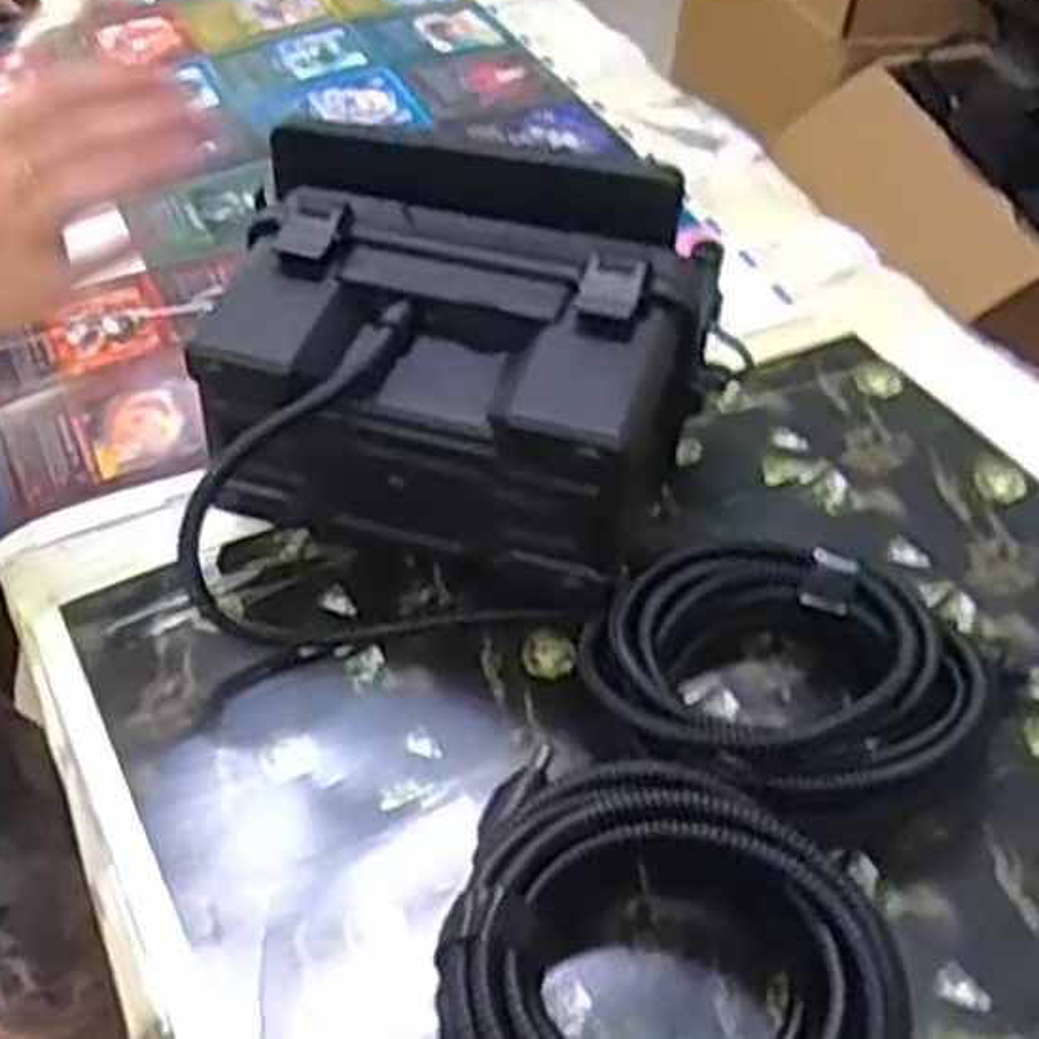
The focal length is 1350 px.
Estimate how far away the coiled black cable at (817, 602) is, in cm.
44.9
